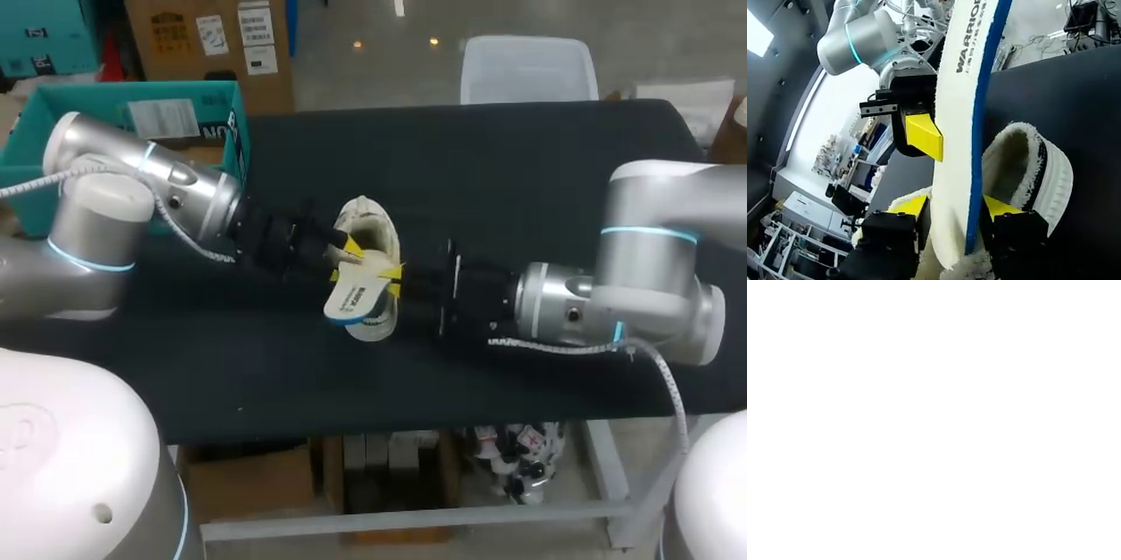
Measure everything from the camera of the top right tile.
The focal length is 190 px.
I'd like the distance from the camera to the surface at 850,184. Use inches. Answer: 153.5 in
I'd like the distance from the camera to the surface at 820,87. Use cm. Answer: 384.6 cm
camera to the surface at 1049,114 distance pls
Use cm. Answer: 17.0 cm
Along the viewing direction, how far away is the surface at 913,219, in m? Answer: 0.088 m
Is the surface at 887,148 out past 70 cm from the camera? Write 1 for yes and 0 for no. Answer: 1
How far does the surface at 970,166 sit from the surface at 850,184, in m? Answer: 4.383 m
